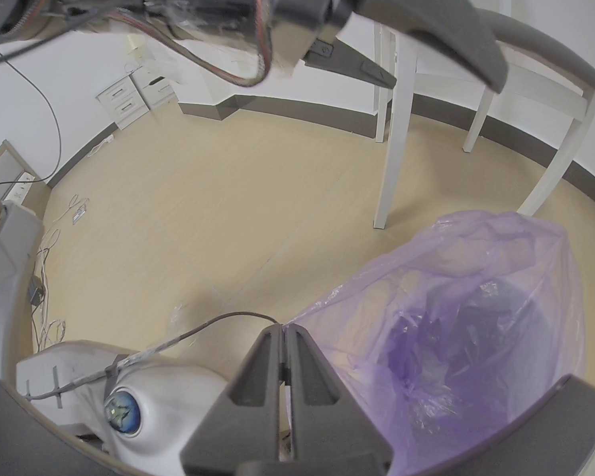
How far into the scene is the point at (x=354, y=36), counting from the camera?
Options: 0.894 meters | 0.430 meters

0.430 meters

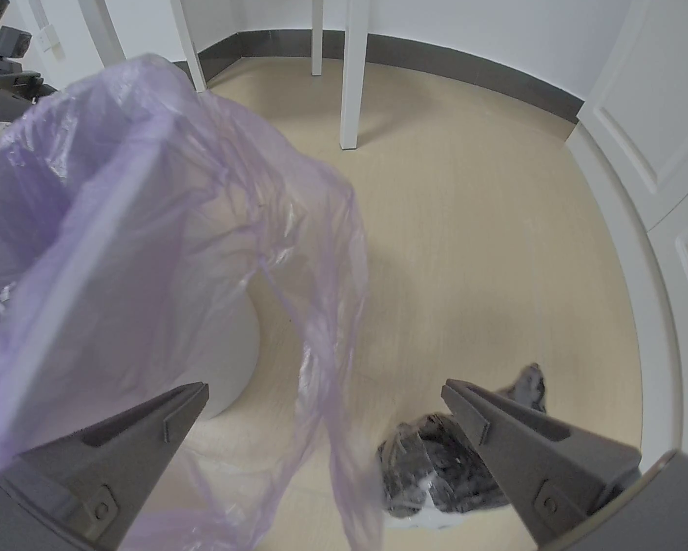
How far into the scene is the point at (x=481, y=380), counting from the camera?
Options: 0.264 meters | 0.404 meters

0.264 meters

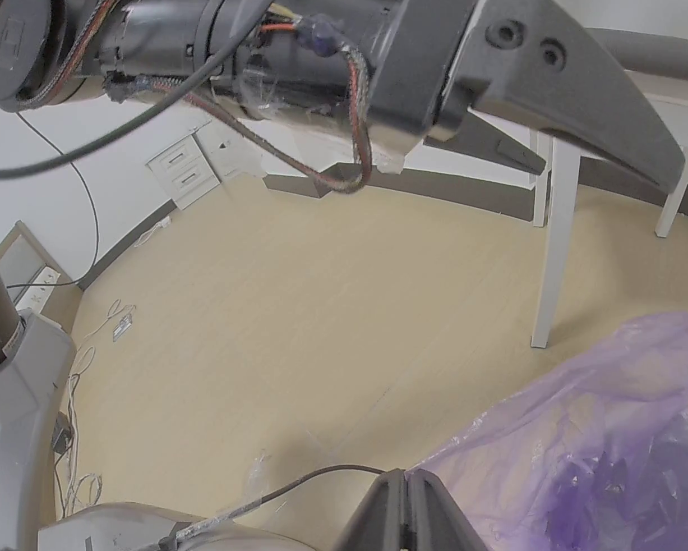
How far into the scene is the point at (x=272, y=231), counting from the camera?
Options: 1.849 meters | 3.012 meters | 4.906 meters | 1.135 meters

1.135 meters

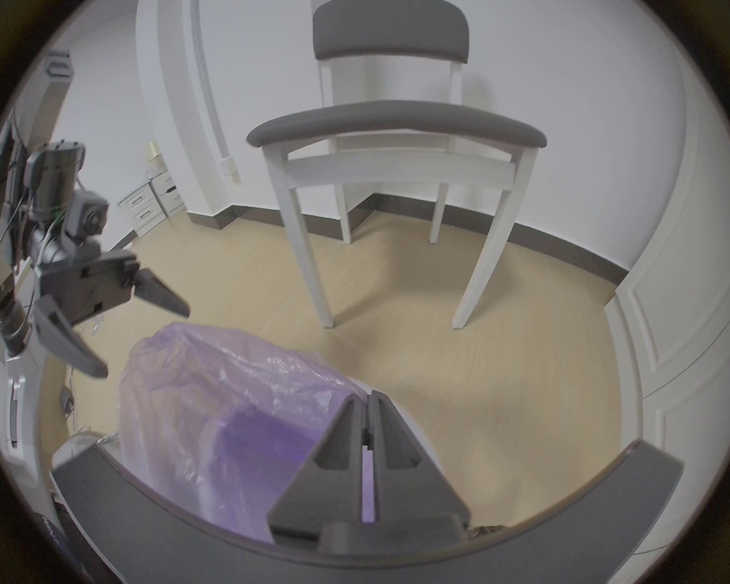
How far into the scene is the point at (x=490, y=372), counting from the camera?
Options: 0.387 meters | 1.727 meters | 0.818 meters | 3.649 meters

0.387 meters

